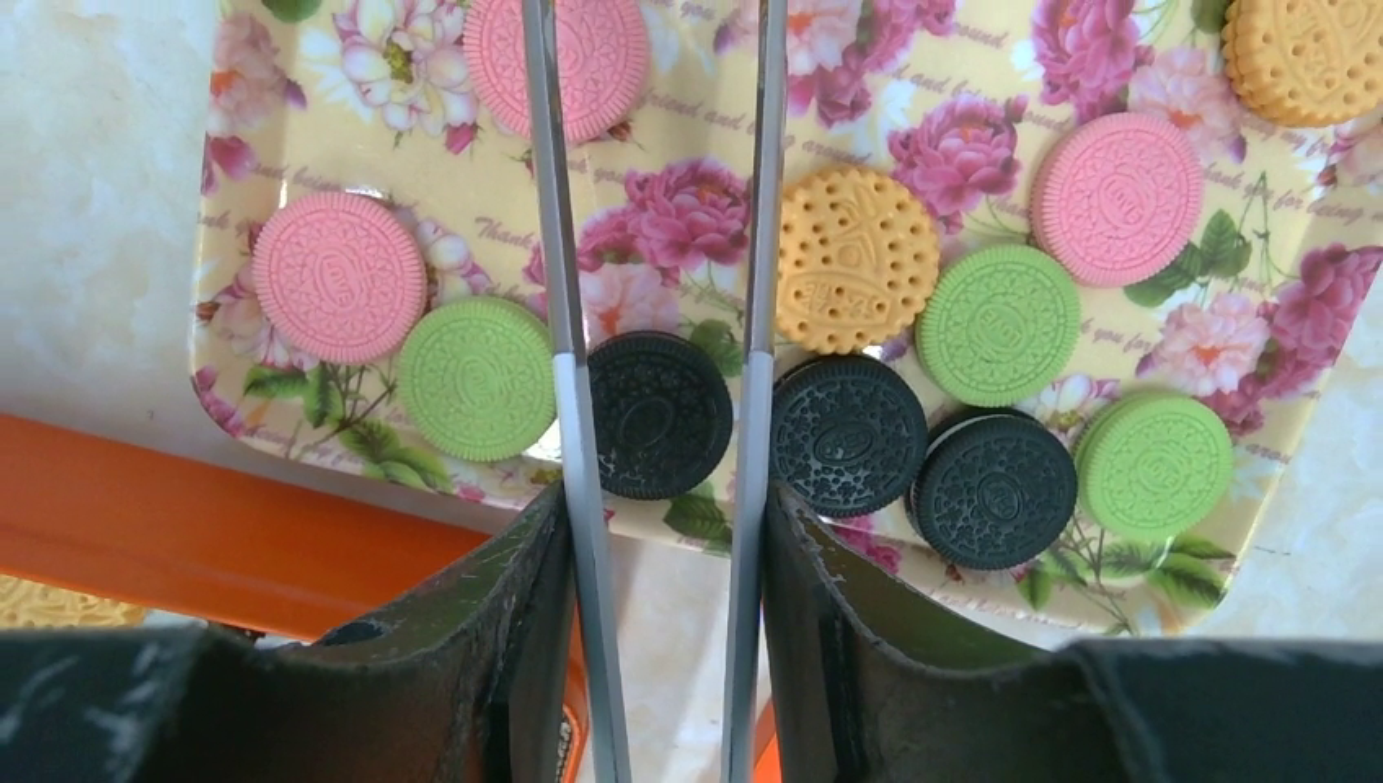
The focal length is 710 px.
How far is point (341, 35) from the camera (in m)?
0.175
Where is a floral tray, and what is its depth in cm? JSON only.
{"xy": [938, 85], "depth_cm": 18.1}
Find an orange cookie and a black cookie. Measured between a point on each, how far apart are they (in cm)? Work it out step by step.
Orange cookie: pixel (857, 240), depth ≈ 17.8 cm
Black cookie: pixel (659, 395), depth ≈ 18.6 cm
Gap across the image ≈ 6.4 cm
Depth gap = 18.6 - 17.8 = 0.8 cm
Total distance = √(gap across the image² + depth gap²) = √(6.4² + 0.8²) = 6.4 cm
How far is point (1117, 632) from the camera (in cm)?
20.6
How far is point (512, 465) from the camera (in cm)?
20.0
